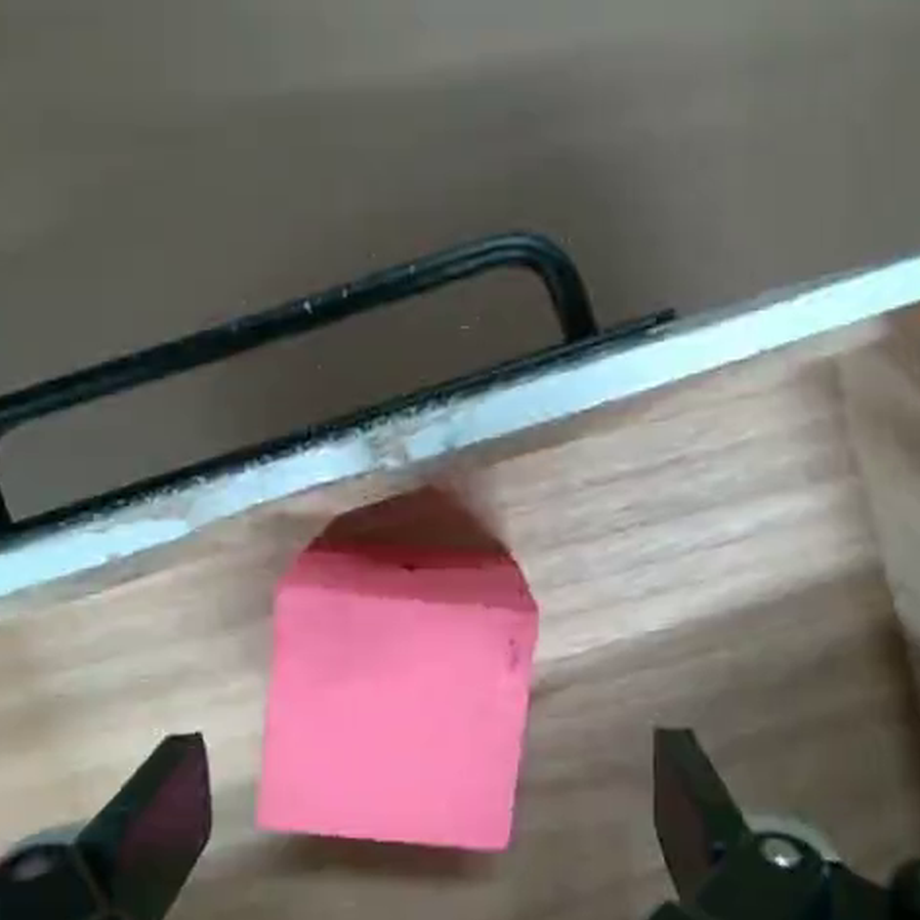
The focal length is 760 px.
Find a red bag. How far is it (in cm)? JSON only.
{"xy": [399, 663], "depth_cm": 17.0}
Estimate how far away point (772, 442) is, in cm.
22.5
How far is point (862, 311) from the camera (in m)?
0.151
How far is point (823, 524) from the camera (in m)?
0.229
